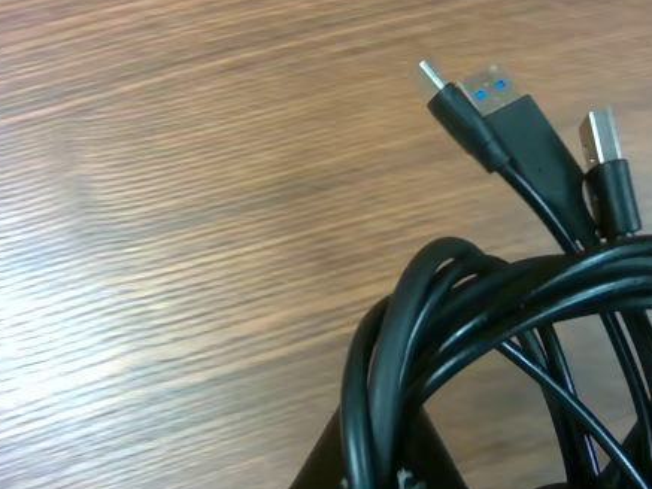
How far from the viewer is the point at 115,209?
0.591 ft

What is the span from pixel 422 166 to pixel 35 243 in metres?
0.140

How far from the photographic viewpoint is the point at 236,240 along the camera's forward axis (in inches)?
7.01

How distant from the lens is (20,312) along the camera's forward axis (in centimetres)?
17.6

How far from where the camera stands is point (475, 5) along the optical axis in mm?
189

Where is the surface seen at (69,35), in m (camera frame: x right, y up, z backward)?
(-0.093, 0.076, -0.189)

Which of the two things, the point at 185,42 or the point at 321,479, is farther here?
the point at 185,42

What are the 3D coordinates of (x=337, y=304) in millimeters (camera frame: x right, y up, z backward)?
(5, -22, -175)

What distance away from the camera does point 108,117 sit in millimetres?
185

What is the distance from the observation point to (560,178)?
0.353 feet

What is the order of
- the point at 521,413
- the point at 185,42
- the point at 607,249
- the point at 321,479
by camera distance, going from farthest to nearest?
the point at 185,42, the point at 521,413, the point at 607,249, the point at 321,479

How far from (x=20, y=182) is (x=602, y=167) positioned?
0.610 feet

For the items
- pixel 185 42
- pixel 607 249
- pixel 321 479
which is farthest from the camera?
pixel 185 42

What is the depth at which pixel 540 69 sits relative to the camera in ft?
0.609

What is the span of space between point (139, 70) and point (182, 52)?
0.055 feet

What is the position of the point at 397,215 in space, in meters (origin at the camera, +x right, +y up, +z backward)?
(0.027, 0.011, -0.179)

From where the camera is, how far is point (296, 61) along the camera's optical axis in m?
0.187

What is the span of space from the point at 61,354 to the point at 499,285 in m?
0.150

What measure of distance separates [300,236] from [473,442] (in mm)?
97

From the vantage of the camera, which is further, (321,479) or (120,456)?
(120,456)

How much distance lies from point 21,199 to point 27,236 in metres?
0.013

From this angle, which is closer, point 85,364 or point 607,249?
point 607,249

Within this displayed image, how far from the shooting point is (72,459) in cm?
16.9
